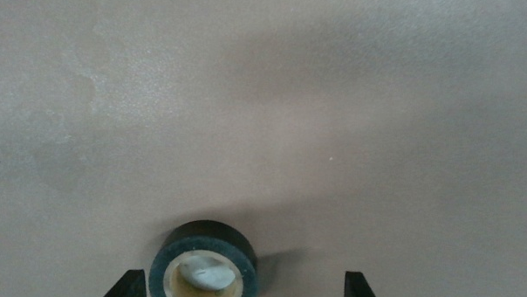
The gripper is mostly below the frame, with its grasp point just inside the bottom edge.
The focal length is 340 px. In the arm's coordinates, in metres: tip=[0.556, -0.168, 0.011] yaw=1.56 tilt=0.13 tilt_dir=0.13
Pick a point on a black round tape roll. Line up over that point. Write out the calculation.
Black round tape roll: pixel (202, 275)
Going straight down, the gripper lands at: (245, 291)
Gap right in the image ~ -0.024 m
Gap up in the image ~ 0.000 m
Image right, in the arm's axes = (cos(yaw), sin(yaw)) = (cos(1.56), sin(1.56)) = (0.011, 1.000)
Image up, in the arm's axes = (-sin(yaw), cos(yaw)) = (-1.000, 0.011)
Move = gap right * image right + gap up * image up = -0.024 * (0.011, 1.000) + 0.000 * (-1.000, 0.011) = (0.000, -0.024) m
New position = tip + move = (0.556, -0.168) + (0.000, -0.024) = (0.556, -0.192) m
Length of the move = sqrt(0.000**2 + (-0.024)**2) = 0.024 m
Lined up already (within 0.02 m)? 0.024 >= 0.02, so no
